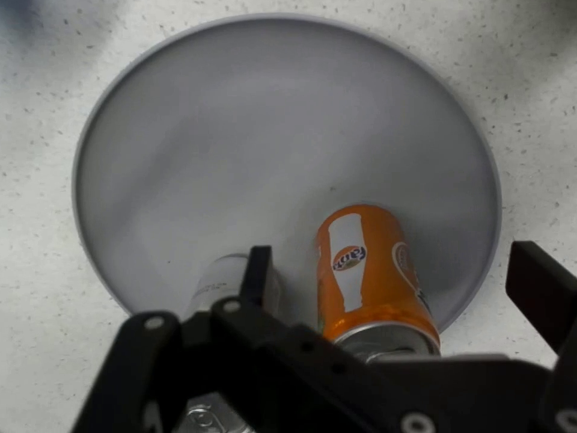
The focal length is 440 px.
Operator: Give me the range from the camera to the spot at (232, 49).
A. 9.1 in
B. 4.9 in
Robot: A
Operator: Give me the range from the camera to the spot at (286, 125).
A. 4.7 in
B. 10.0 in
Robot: B
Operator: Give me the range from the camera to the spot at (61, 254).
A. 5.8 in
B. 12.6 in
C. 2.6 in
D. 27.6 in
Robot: B
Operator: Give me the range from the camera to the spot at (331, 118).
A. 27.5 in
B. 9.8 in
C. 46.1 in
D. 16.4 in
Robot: B
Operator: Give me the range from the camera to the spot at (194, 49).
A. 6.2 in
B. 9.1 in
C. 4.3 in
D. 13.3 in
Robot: B
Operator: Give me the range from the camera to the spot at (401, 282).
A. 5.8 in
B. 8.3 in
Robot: B
